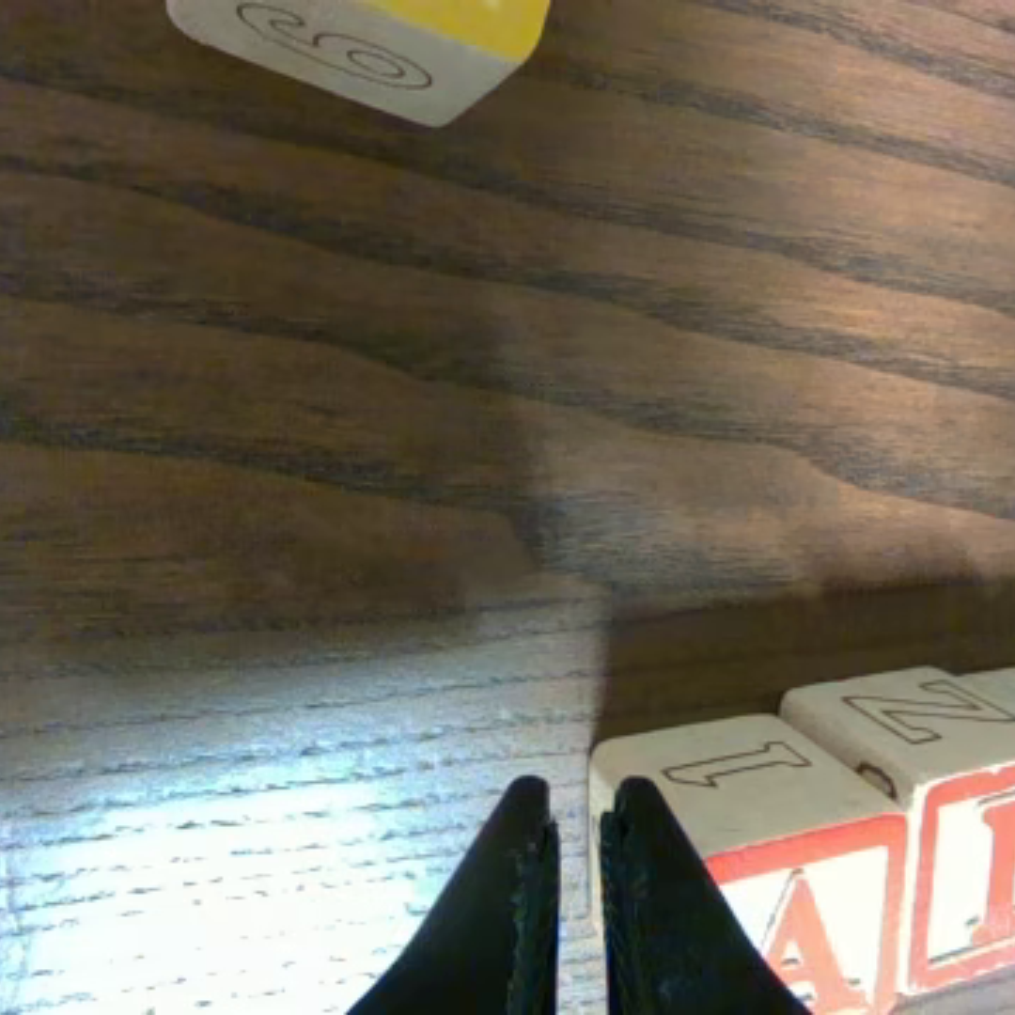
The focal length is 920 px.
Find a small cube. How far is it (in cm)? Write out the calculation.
Position in the image: (796, 830)
Endpoints: (649, 733), (894, 941)
Span in the image = √((894 - 649)² + (941 - 733)²) = 321 px
Physical span ≈ 3.8 cm
Distance from the camera = focal length · physical span / span in the image = 920 · 3.8 / 321 = 10.9 cm
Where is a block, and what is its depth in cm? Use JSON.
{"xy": [971, 762], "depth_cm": 11.1}
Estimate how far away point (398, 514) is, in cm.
10.9
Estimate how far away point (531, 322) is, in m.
0.111
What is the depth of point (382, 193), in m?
0.102
